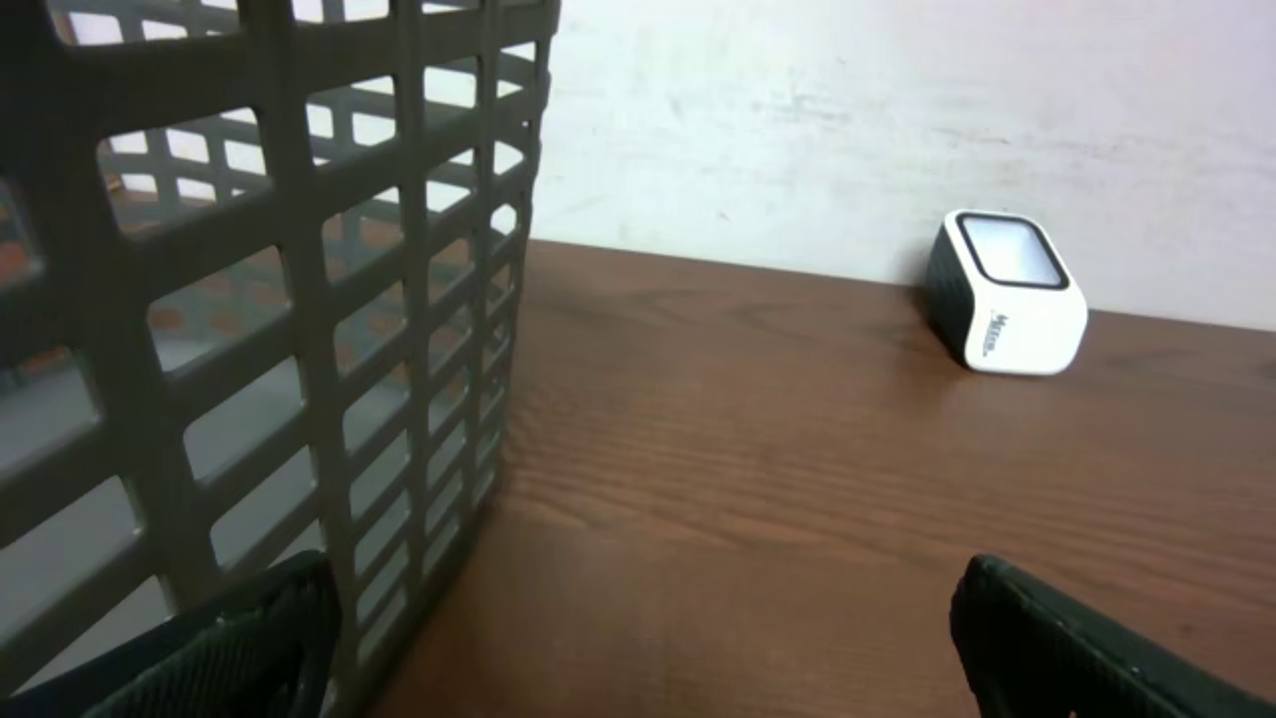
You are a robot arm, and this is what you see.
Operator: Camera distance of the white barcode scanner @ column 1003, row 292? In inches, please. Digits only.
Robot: 17.9
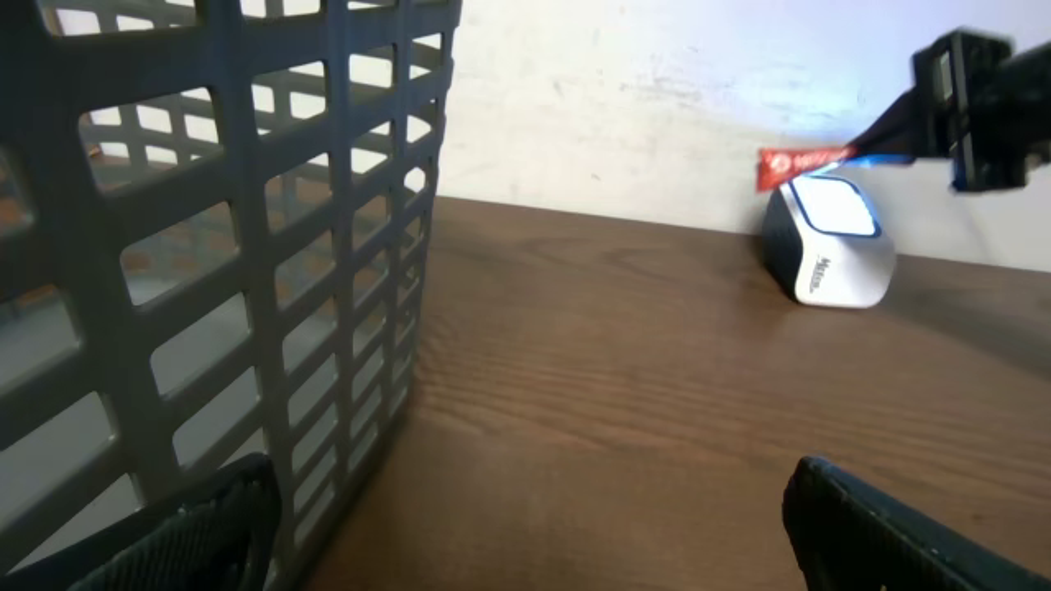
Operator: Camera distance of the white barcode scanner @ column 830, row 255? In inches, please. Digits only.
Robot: 17.9
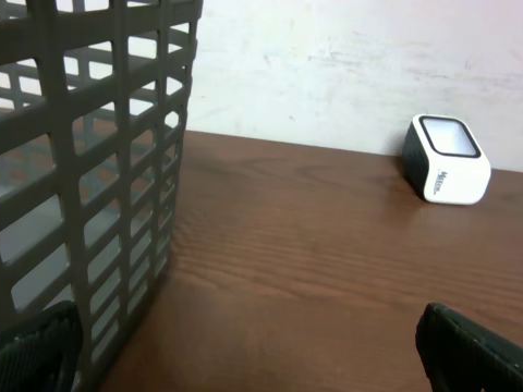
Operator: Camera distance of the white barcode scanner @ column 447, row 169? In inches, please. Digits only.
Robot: 17.9
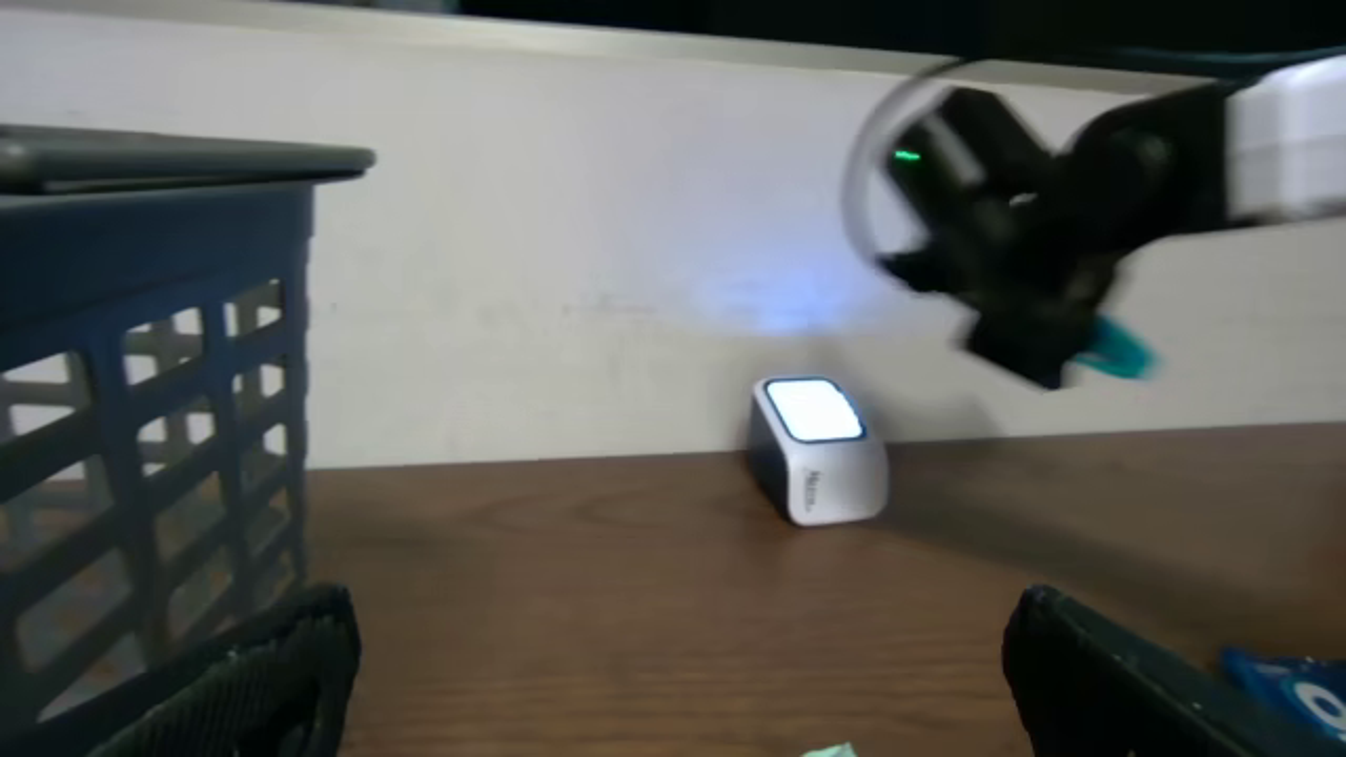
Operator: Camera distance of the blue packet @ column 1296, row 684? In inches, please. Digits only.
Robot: 14.2
